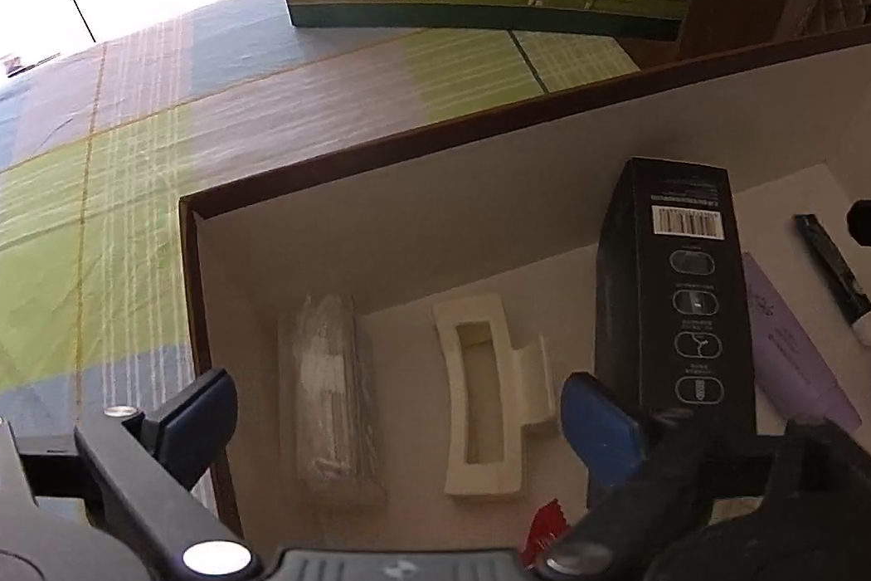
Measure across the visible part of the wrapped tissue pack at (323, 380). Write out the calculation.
True span ~ 9.1 cm
Edge pixels: (310, 297), (345, 511)
Span in pixels = sqrt((345 - 310)**2 + (511 - 297)**2) = 217 px
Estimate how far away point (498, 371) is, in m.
0.256
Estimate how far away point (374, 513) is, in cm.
24.3
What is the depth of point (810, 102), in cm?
25.7
